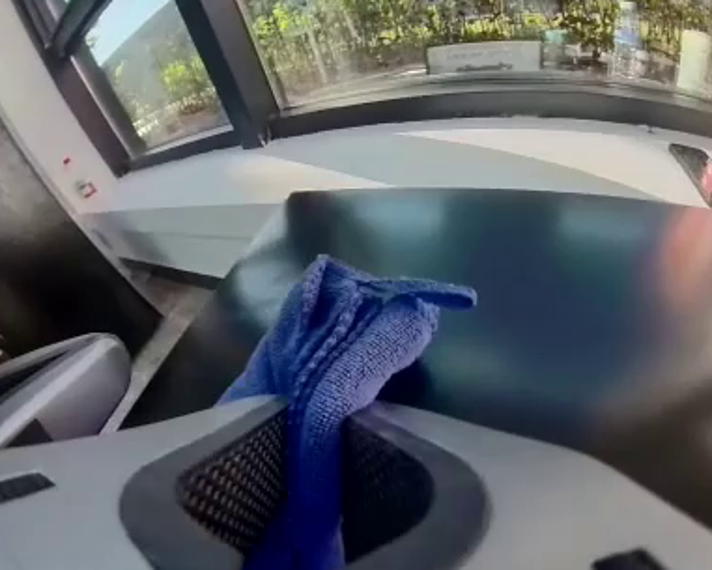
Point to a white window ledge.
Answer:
[453, 167]

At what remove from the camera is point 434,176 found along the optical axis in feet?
1.33

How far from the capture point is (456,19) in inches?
17.04

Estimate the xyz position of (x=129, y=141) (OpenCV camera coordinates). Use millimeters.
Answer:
(-1059, -674, 972)

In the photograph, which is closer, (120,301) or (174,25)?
(174,25)

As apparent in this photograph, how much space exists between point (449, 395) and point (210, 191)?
0.63 m

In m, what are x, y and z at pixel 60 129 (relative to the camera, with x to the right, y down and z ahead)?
(-1.234, -0.640, 0.695)

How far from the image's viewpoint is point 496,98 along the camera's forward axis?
466 millimetres

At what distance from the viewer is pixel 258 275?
19.7 cm

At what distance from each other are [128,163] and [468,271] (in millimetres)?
1503

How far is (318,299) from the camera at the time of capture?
114 mm

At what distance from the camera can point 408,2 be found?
16.80 inches

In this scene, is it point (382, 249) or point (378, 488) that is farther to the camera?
point (382, 249)

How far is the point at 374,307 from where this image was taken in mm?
106

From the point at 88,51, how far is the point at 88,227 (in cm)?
78.7

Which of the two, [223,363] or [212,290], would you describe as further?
[212,290]

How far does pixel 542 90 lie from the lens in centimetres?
42.9

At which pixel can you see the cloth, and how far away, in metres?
(333, 356), 0.099 metres

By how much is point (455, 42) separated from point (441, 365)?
26.28 inches
